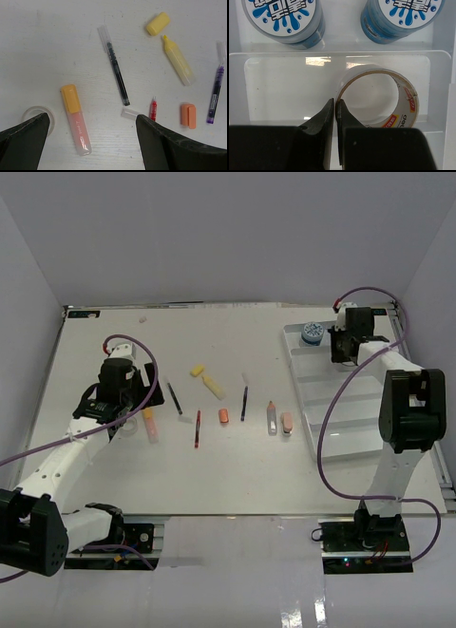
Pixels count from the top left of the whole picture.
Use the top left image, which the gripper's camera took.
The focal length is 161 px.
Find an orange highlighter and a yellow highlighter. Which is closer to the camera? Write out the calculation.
Orange highlighter: pixel (76, 119), depth ≈ 25.6 cm
Yellow highlighter: pixel (178, 60), depth ≈ 29.0 cm
Depths: 25.6 < 29.0
Answer: orange highlighter
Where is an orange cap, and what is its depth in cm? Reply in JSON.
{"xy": [188, 115], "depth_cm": 29.1}
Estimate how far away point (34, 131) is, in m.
0.12
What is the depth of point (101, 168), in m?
0.28
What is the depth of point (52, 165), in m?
0.26
